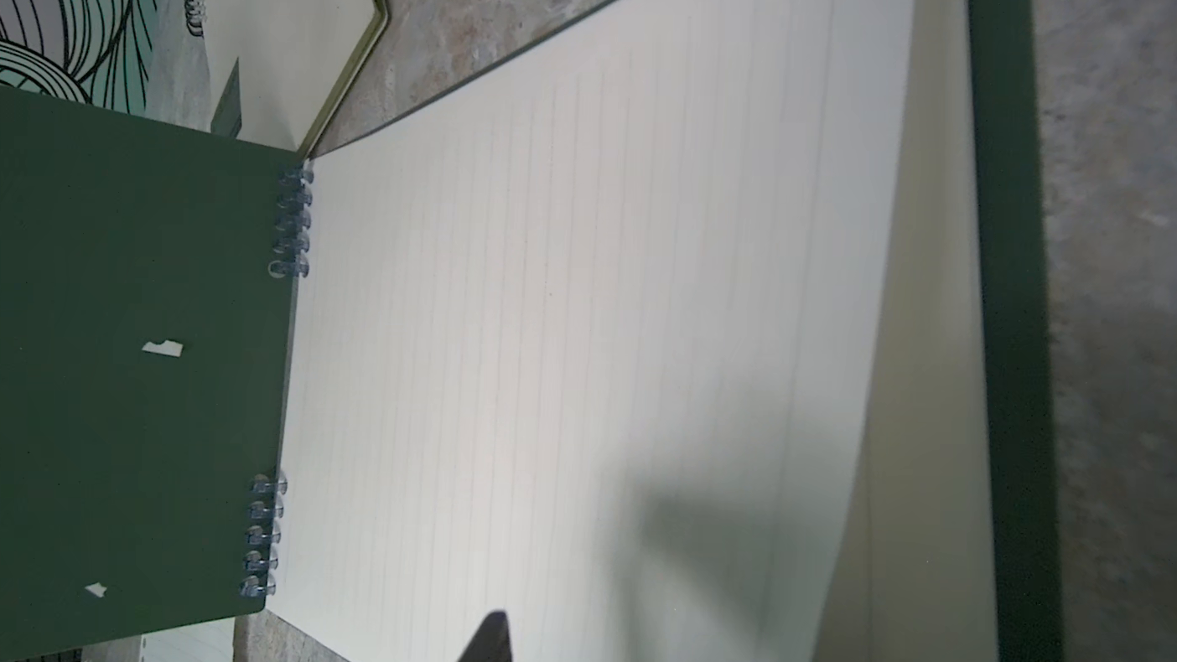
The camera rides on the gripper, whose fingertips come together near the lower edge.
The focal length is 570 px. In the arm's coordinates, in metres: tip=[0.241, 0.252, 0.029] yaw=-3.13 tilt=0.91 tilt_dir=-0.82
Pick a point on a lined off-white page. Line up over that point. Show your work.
Lined off-white page: at (593, 286)
Spot straight below the gripper: (691, 610)
Offset right in the image: about -0.021 m
Offset up in the image: about 0.065 m
Image right, in the arm's axes = (cos(yaw), sin(yaw)) = (cos(-3.13), sin(-3.13)) = (-1.000, -0.012)
Image up, in the arm's axes = (-sin(yaw), cos(yaw)) = (0.012, -1.000)
Move = offset right * image right + offset up * image up = -0.021 * (-1.000, -0.012) + 0.065 * (0.012, -1.000) = (0.022, -0.065) m
New position = tip + move = (0.241, 0.252) + (0.022, -0.065) = (0.263, 0.187) m
Distance to move = sqrt(0.022^2 + (-0.065)^2) = 0.069 m
Already lined up (within 0.02 m)? 0.069 >= 0.02, so no
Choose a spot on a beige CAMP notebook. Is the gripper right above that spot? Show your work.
Beige CAMP notebook: at (298, 18)
Spot straight below the gripper: (691, 610)
Offset right in the image: about -0.221 m
Offset up in the image: about 0.224 m
Image right, in the arm's axes = (cos(yaw), sin(yaw)) = (cos(-3.13), sin(-3.13)) = (-1.000, -0.012)
Image up, in the arm's axes = (-sin(yaw), cos(yaw)) = (0.012, -1.000)
Move = offset right * image right + offset up * image up = -0.221 * (-1.000, -0.012) + 0.224 * (0.012, -1.000) = (0.224, -0.221) m
New position = tip + move = (0.241, 0.252) + (0.224, -0.221) = (0.465, 0.031) m
Distance to move = sqrt(0.224^2 + (-0.221)^2) = 0.315 m
Lined up (within 0.02 m)? 0.315 >= 0.02, so no
